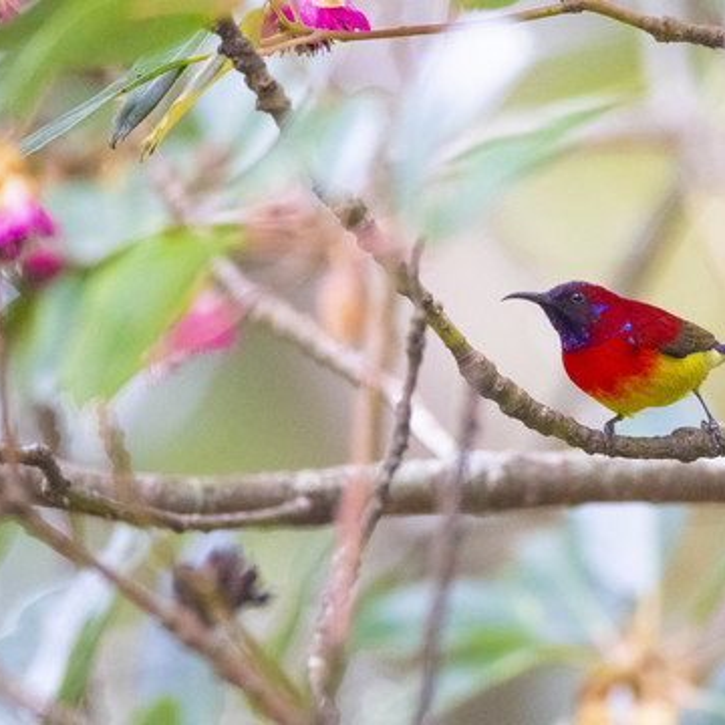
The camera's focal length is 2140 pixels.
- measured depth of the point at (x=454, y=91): 1161 mm
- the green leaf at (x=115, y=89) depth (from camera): 819 mm
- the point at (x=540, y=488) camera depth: 1176 mm
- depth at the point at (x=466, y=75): 1193 mm
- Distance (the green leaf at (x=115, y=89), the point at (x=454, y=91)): 364 mm
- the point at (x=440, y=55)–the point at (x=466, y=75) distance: 18 mm
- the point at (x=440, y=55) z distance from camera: 1194 mm
